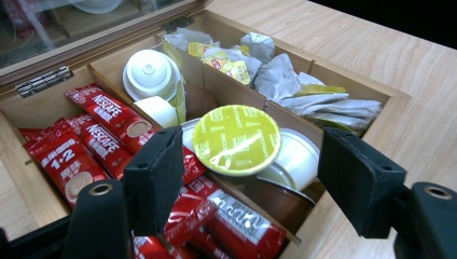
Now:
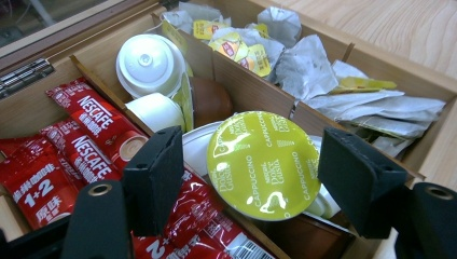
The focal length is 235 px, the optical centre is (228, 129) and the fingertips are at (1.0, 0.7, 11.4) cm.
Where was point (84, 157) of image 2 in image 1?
[97, 138]
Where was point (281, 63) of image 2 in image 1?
[259, 75]
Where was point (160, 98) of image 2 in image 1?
[158, 101]
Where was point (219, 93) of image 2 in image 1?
[207, 97]
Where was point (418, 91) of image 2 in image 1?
[363, 95]
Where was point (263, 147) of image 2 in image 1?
[234, 127]
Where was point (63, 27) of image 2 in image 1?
[85, 42]
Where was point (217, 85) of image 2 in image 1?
[206, 92]
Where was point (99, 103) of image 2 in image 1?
[110, 99]
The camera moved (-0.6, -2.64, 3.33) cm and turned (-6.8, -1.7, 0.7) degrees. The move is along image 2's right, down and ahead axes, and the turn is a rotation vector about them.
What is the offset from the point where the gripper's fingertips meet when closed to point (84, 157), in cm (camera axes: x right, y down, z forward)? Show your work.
Same point in image 1: (97, 138)
Lens distortion: small
Corrected for the turn = (97, 138) rotated by (6.8, 1.7, -0.7) degrees = (106, 112)
Shift in y = 112 − 157 = -45 px
Pixels from centre = 112 − 129 = -17 px
Depth = (focal length × move down − pixels from centre × move ahead) / shift = (235 × (-2.64) − (-17) × 3.33) / (-45) = (-620.4 − (-56.61)) / (-45) = -563.79 / (-45) = 12.5 cm
Right of the camera = (x − centre x) × depth / focal length = (84 − 228) × 12.5 / 235 = -7.7 cm
Down from the camera = (y − centre y) × depth / focal length = (157 − 129) × 12.5 / 235 = 1.5 cm
From the fingertips = (right, down, depth) − fingertips = (-7.7, 1.5, 12.5) − (1.0, 0.7, 11.4) = (-8.7, 0.8, 1.1) cm
Would the fingertips close on that exact spot? no
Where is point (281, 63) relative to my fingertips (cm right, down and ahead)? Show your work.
Same point in image 1: (259, 75)
Lens distortion: small
Corrected for the turn = (259, 75) rotated by (6.8, 1.7, -0.7) degrees = (267, 44)
Shift in y = 44 − 63 = -19 px
Pixels from centre = 44 − 129 = -85 px
Depth = (focal length × move down − pixels from centre × move ahead) / shift = (235 × (-2.64) − (-85) × 3.33) / (-19) = (-620.4 − (-283.05)) / (-19) = -337.35 / (-19) = 17.8 cm
Right of the camera = (x − centre x) × depth / focal length = (281 − 228) × 17.8 / 235 = 4.0 cm
Down from the camera = (y − centre y) × depth / focal length = (63 − 129) × 17.8 / 235 = -5.0 cm
From the fingertips = (right, down, depth) − fingertips = (4.0, -5.0, 17.8) − (1.0, 0.7, 11.4) = (3.0, -5.7, 6.4) cm
Would the fingertips close on that exact spot? no
